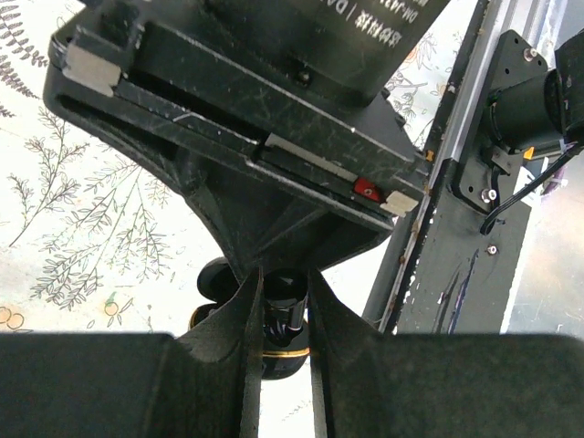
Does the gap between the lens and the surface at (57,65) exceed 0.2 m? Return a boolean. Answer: false
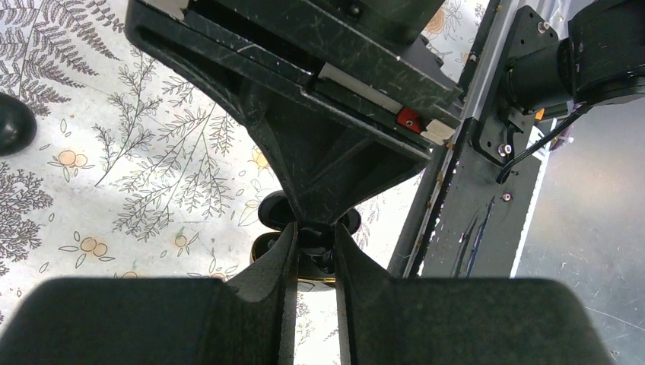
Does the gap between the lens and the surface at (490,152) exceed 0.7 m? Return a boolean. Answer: false
